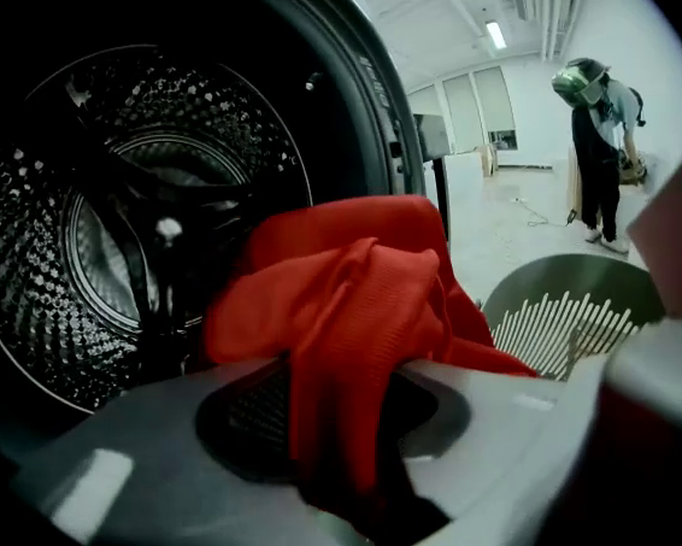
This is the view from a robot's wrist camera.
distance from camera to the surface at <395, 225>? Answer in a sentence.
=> Relative to the camera, the surface at <395, 225> sits at a depth of 0.109 m.
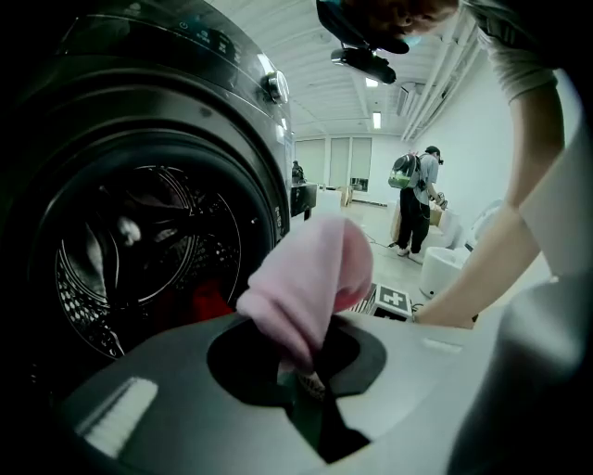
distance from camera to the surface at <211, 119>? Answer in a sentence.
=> Relative to the camera, the surface at <211, 119> sits at a depth of 0.108 m.
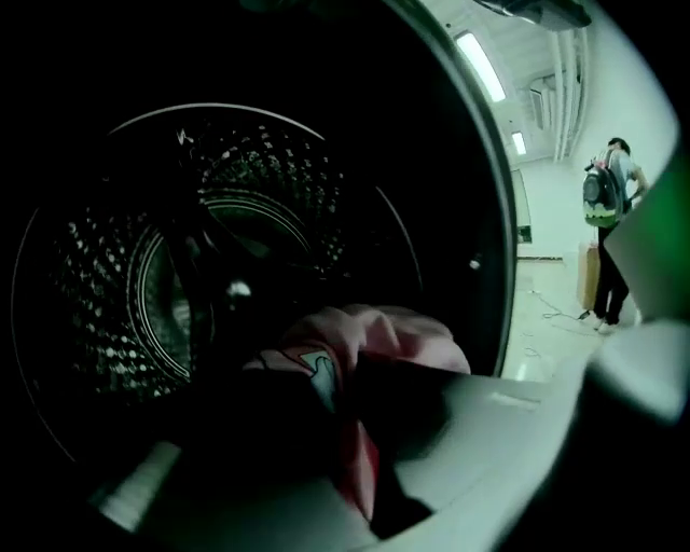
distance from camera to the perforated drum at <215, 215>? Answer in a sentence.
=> Relative to the camera, the perforated drum at <215, 215> sits at a depth of 0.318 m.
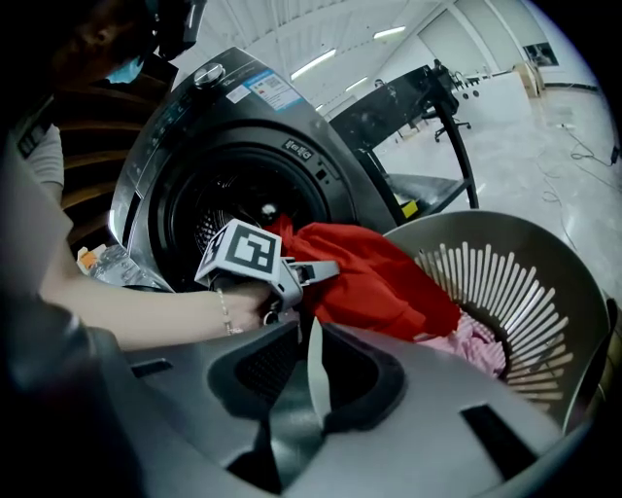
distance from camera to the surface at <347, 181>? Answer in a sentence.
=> Relative to the camera, the surface at <347, 181> sits at a depth of 0.286 m.
